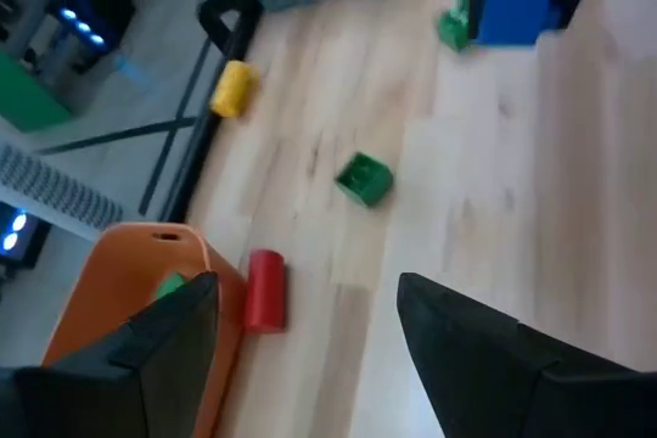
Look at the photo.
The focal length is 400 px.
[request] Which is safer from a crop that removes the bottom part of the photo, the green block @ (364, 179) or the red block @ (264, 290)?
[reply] The green block.
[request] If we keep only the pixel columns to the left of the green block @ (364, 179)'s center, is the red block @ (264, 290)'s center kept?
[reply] Yes.
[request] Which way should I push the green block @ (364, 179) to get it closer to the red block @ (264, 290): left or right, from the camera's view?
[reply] Left.
